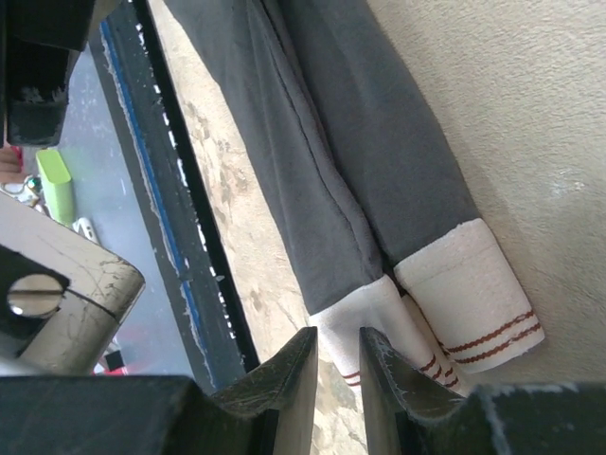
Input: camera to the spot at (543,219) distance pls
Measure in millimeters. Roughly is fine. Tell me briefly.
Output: About 98 millimeters from the camera.
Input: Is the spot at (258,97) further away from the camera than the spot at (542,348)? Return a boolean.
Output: True
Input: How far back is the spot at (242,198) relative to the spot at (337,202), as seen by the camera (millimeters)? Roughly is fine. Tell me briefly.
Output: Around 89 millimeters deeper.
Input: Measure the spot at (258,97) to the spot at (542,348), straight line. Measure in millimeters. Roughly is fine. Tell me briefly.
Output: Close to 133 millimeters.
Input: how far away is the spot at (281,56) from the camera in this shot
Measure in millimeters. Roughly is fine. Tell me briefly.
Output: About 150 millimeters from the camera.
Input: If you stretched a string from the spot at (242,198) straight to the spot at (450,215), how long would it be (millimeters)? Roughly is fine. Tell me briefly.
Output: Approximately 138 millimeters.
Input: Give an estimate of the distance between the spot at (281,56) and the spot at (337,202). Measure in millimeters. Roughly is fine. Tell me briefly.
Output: approx 57 millimeters
